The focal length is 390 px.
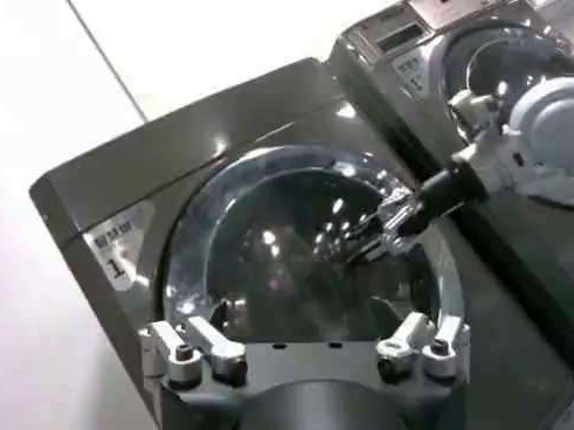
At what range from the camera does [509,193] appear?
2.729ft

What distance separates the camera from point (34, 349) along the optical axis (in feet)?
3.741

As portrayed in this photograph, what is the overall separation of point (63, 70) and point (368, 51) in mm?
1254

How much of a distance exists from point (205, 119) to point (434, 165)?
0.485m

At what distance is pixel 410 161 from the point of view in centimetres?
85.4

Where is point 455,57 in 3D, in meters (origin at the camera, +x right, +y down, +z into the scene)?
(0.423, -0.395, 0.970)

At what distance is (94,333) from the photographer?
1197mm

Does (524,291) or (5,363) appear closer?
(524,291)

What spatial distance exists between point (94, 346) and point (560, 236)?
1.287m

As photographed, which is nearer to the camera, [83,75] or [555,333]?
[555,333]

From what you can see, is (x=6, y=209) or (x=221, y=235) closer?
(x=221, y=235)

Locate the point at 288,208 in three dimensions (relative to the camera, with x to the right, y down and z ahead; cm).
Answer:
(0.2, -1.2, 71.7)

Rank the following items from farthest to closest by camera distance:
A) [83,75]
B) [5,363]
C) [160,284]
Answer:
[83,75], [5,363], [160,284]

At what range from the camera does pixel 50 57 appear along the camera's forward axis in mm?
1525

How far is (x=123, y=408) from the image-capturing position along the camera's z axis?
113.7 centimetres

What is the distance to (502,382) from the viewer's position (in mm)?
685

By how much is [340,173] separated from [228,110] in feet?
0.847

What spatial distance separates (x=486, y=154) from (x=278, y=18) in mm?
1727

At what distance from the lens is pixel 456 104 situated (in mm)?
424

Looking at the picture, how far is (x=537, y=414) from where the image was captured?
2.224 feet

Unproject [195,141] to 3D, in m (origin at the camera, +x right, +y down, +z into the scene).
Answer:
(-0.172, -0.138, 0.724)

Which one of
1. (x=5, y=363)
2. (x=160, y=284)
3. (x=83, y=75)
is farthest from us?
(x=83, y=75)

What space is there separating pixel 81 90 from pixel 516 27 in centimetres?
150.7
